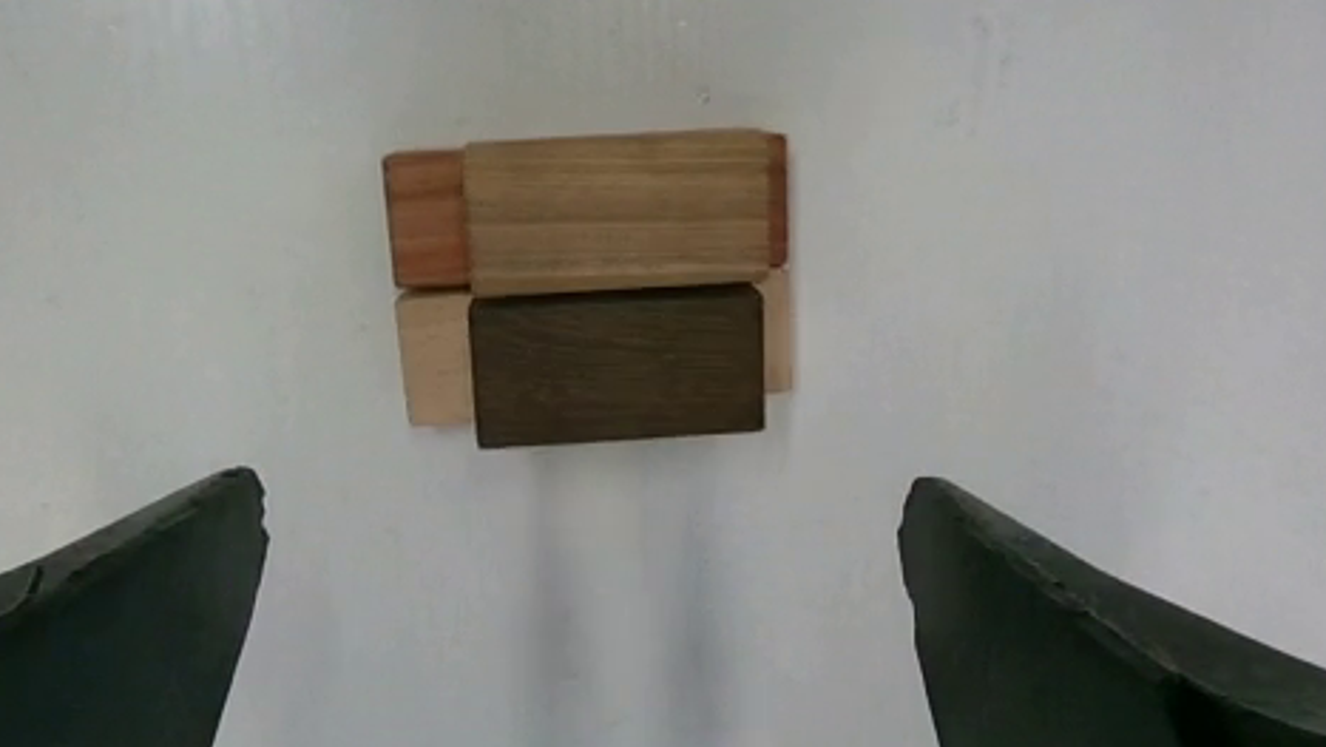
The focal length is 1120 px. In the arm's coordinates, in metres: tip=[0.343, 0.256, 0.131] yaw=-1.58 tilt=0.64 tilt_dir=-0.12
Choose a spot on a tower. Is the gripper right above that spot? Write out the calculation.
Tower: at (592, 291)
Spot straight below the gripper: (566, 359)
Offset right in the picture ≈ 0.005 m
Offset up in the picture ≈ 0.013 m
Picture right, in the arm's axes = (cos(yaw), sin(yaw)) = (cos(-1.58), sin(-1.58)) = (-0.009, -1.000)
Picture up, in the arm's axes = (-sin(yaw), cos(yaw)) = (1.000, -0.009)
Move = offset right × picture right + offset up × picture up = 0.005 × (-0.009, -1.000) + 0.013 × (1.000, -0.009) = (0.013, -0.005) m
Target = tip + move = (0.343, 0.256) + (0.013, -0.005) = (0.356, 0.251) m
Distance to move = √(0.013² + (-0.005)²) = 0.014 m
Lined up (within 0.02 m)? 0.014 < 0.02, so yes
